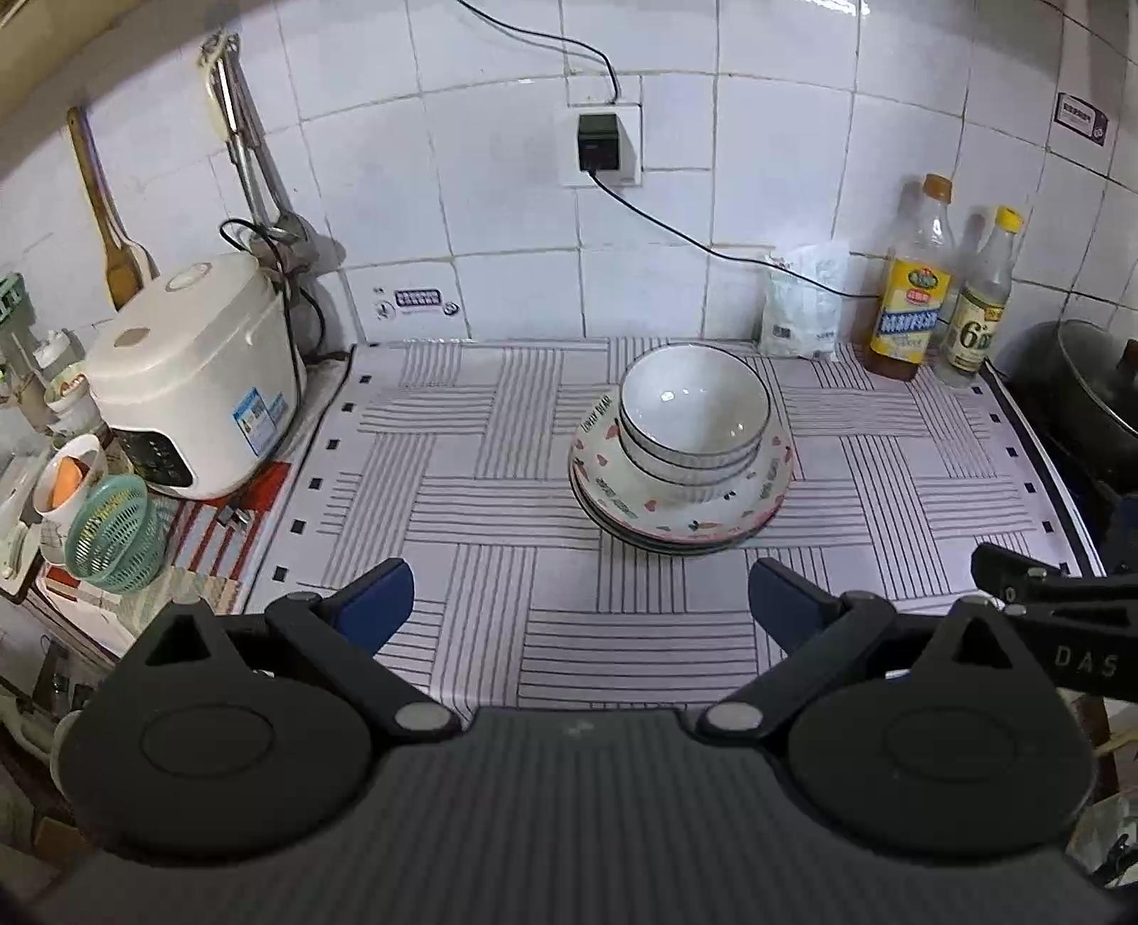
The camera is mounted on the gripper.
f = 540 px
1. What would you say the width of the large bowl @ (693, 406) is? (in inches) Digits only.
4.5
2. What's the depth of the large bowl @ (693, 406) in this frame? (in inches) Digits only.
16.9
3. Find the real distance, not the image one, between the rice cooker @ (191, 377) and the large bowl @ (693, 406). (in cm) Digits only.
45.9
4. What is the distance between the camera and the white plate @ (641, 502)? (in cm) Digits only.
45.0
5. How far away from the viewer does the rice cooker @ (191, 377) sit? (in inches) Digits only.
15.9
